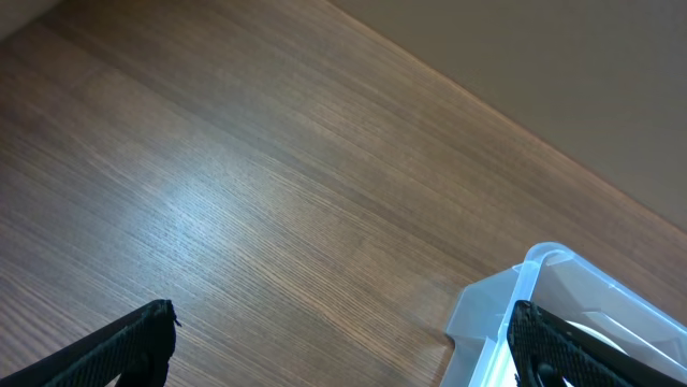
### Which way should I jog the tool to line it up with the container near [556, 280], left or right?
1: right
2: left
1

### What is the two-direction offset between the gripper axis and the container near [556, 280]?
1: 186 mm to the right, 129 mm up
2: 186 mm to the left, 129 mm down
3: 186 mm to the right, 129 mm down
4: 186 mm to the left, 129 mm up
3

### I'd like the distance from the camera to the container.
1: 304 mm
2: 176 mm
1

